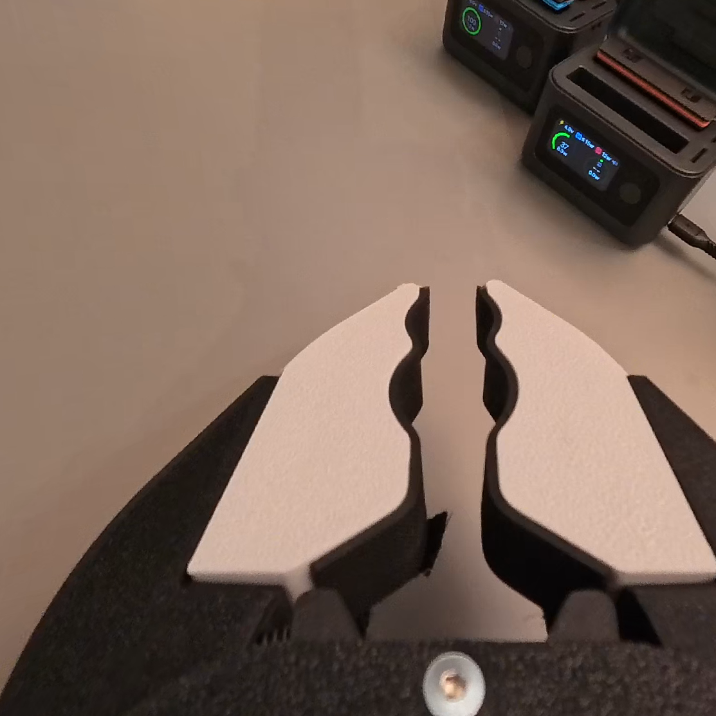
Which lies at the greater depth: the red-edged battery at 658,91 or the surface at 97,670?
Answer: The red-edged battery at 658,91.
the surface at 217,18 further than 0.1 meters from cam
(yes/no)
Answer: Yes.
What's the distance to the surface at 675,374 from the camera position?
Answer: 0.190 meters.
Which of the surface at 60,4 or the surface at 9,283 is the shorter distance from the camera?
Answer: The surface at 9,283.
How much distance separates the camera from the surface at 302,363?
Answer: 0.102 meters.
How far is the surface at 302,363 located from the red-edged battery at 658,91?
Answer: 0.189 meters.
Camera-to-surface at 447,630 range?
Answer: 0.158 meters.
